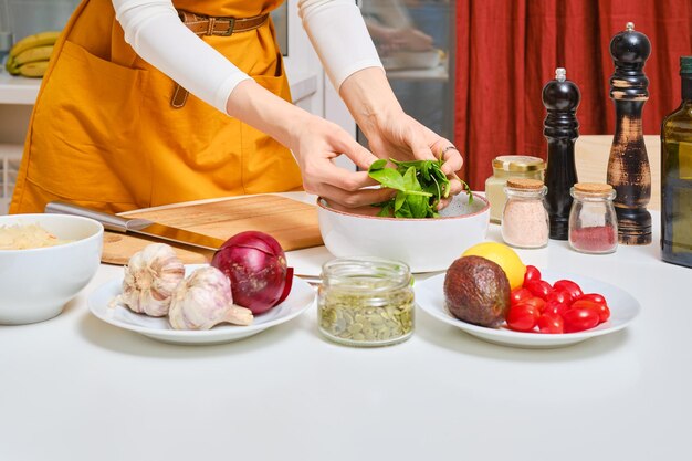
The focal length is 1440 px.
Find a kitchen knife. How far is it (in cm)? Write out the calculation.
Position in the image: (136, 226)
Edge pixels: (45, 206), (222, 243)
Apparent span = √((222 − 45)² + (243 − 206)²) = 181 px
True span ≈ 21.6 cm
Depth = focal length × true span / apparent span = 1440 × 21.6 / 181 = 171.8 cm
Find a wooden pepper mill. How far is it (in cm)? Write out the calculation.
Position in the image: (630, 137)
Edge pixels: (628, 22), (632, 243)
Apparent span = √((632 − 628)² + (243 − 22)²) = 221 px
True span ≈ 26.8 cm
Depth = focal length × true span / apparent span = 1440 × 26.8 / 221 = 174.6 cm
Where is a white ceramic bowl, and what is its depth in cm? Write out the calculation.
Position in the image: (406, 233)
Edge pixels: (322, 236), (485, 231)
Apparent span = √((485 − 322)² + (236 − 231)²) = 163 px
True span ≈ 18.0 cm
Depth = focal length × true span / apparent span = 1440 × 18.0 / 163 = 159.0 cm
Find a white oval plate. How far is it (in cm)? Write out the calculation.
Position in the image: (187, 335)
Edge pixels: (92, 313), (311, 304)
Apparent span = √((311 − 92)² + (313 − 304)²) = 219 px
True span ≈ 21.5 cm
Depth = focal length × true span / apparent span = 1440 × 21.5 / 219 = 141.4 cm
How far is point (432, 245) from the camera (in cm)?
156.4
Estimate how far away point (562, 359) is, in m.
1.350
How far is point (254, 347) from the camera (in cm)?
138.8
